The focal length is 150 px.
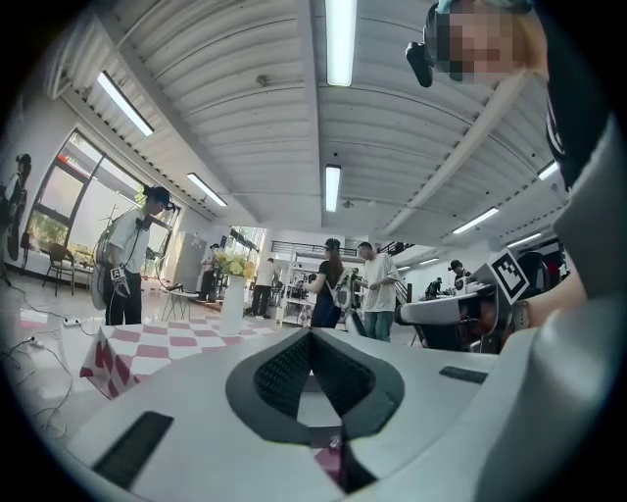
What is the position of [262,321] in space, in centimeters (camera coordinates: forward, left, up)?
(335.3, 129.3, -176.3)

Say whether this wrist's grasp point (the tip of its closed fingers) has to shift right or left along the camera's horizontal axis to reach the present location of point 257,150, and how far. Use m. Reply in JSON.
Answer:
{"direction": "left", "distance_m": 0.922}

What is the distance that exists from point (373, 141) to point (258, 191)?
2.54 m

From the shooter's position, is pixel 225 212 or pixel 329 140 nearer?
pixel 329 140

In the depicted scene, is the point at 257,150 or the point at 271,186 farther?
the point at 271,186

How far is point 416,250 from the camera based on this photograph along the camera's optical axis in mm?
4867

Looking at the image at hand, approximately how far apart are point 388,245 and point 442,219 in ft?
9.96

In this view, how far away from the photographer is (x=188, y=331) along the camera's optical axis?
396mm

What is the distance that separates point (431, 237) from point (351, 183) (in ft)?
11.66

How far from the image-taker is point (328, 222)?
13.930 ft

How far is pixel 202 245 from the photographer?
387.4 centimetres

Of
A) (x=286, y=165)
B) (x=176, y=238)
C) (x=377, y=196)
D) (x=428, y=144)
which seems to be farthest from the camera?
(x=176, y=238)

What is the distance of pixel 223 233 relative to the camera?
4583mm

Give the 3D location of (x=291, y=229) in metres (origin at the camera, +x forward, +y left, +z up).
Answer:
(4.406, 0.687, 0.615)

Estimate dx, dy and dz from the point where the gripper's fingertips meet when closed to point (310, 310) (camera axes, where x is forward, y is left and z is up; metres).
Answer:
(1.965, 0.068, -0.830)

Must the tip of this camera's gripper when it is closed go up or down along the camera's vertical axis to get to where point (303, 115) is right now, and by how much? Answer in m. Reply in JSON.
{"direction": "up", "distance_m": 1.707}

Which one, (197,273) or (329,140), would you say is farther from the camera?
(197,273)

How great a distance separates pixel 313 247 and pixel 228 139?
3838 mm

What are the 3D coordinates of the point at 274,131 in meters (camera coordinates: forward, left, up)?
(1.690, 0.545, 1.641)

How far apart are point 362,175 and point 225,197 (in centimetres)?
333.0

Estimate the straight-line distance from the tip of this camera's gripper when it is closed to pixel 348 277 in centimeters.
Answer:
142.8

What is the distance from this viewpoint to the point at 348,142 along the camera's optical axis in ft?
5.76

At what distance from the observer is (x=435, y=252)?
179.51 inches

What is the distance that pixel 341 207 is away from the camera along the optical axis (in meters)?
3.46

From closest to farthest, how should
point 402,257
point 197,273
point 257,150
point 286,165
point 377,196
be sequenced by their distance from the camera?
point 257,150
point 286,165
point 377,196
point 197,273
point 402,257

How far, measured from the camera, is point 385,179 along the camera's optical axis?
233.1 cm

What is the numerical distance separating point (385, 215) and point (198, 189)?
490.0 cm
